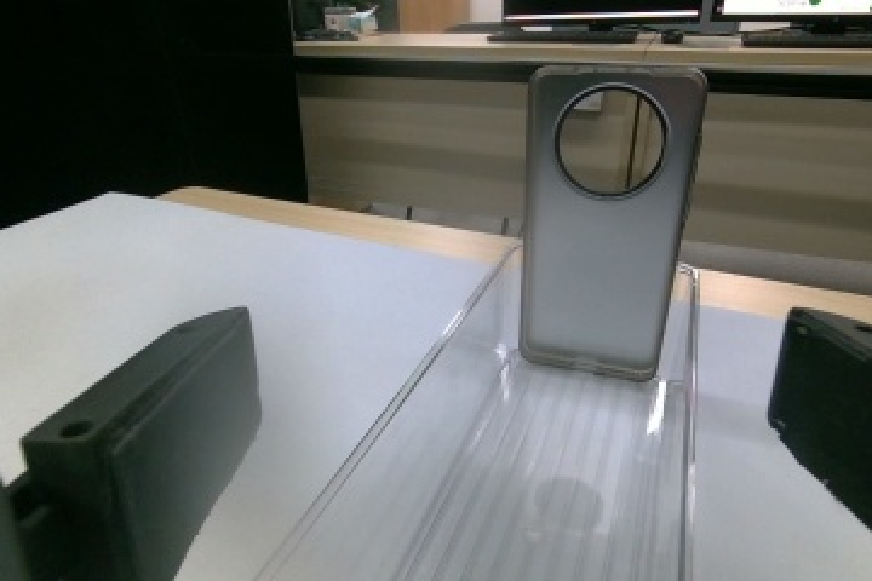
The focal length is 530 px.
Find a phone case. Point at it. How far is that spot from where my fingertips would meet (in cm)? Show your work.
Where the fingertips would meet: at (505, 320), depth ≈ 11.2 cm
Phone case: at (611, 219), depth ≈ 26.6 cm
Forward = object depth - fingertip depth = 26.6 - 11.2 = 15.4 cm
Right of the fingertips ≈ 6.6 cm
Down from the fingertips ≈ -4.2 cm
Total distance = √(forward² + right² + down²) = √(15.4² + 6.6² + (-4.2)²) = 17.3 cm
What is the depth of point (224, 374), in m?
0.079
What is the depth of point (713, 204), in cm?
140.6
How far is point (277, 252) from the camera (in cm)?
45.9
